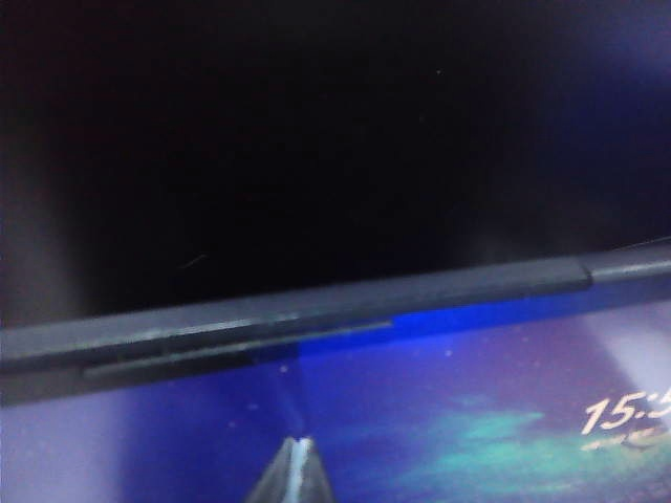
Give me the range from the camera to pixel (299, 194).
8.8 inches
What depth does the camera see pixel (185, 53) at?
6.9 inches
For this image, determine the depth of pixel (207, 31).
6.9 inches
